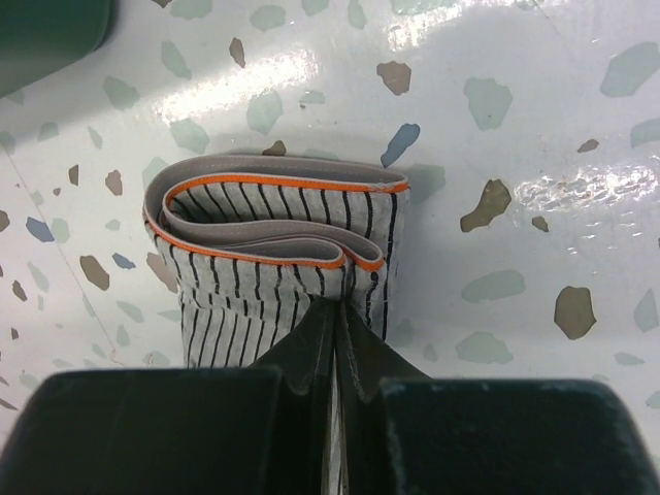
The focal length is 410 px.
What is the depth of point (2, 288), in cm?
21.7
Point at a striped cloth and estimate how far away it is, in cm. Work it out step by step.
Pixel: (260, 236)
Opposite edges: (165, 261), (396, 261)
Size in pixels = 396 - 165 = 231 px
Real size: about 8.5 cm
Distance = focal length * real size / size in pixels = 410 * 8.5 / 231 = 15.1 cm
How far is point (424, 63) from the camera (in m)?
0.12
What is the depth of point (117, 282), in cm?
19.0
